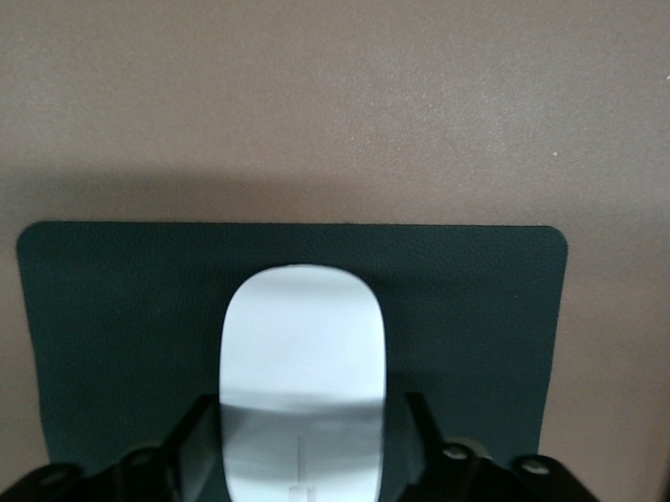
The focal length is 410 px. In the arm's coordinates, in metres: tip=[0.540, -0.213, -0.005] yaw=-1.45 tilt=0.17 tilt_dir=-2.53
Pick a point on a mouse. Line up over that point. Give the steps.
Mouse: pixel (304, 368)
Spot straight below the gripper: (312, 408)
Error right in the image ≈ -0.003 m
Error up in the image ≈ 0.028 m
Image right, in the arm's axes = (cos(yaw), sin(yaw)) = (cos(-1.45), sin(-1.45)) = (0.121, -0.993)
Image up, in the arm's axes = (-sin(yaw), cos(yaw)) = (0.993, 0.121)
Move = error right · image right + error up · image up = -0.003 · (0.121, -0.993) + 0.028 · (0.993, 0.121) = (0.027, 0.006) m
Target = tip + move = (0.540, -0.213) + (0.027, 0.006) = (0.567, -0.207) m
Distance to move = √(0.027² + 0.006²) = 0.028 m
Lined up before the move (within 0.02 m)? 0.028 ≥ 0.02, so no
